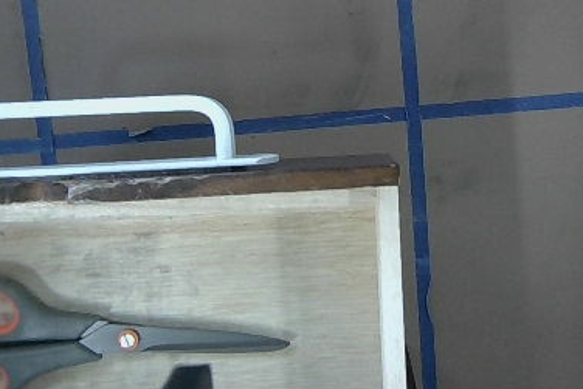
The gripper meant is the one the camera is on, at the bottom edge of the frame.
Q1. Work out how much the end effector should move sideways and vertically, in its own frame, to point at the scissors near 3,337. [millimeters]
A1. Left: 198 mm / down: 72 mm

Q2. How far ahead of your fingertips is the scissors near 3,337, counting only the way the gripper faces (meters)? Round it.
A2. About 0.19 m

